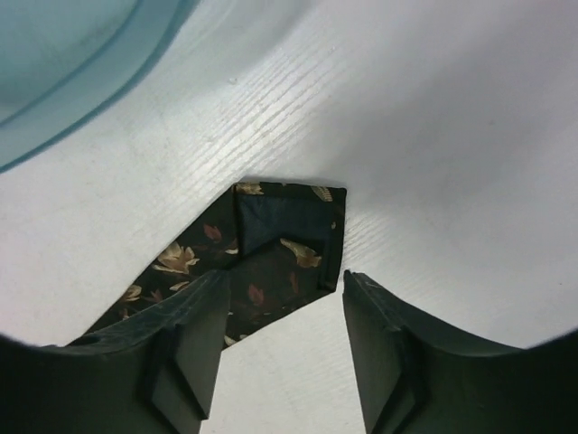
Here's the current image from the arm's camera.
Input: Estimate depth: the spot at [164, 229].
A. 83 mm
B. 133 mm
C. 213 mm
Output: C. 213 mm
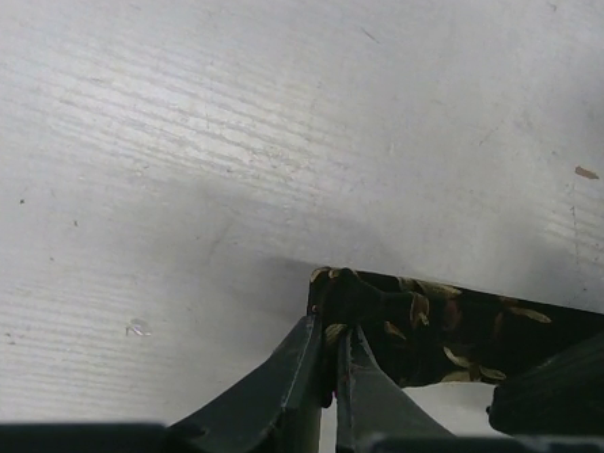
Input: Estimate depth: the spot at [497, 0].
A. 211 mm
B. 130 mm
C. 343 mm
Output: A. 211 mm
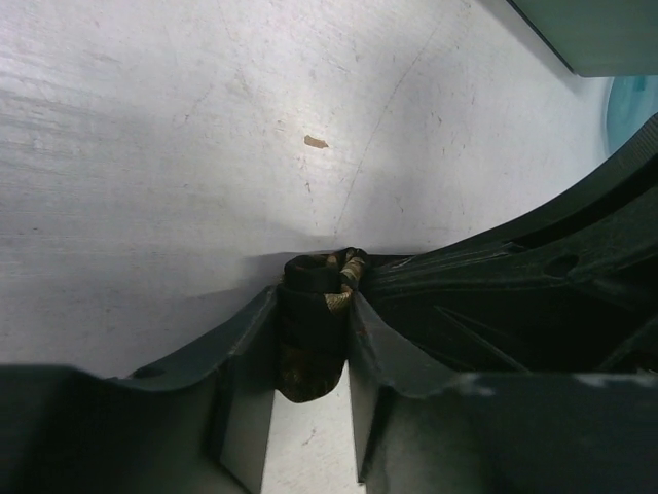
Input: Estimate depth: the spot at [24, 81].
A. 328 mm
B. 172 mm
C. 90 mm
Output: C. 90 mm
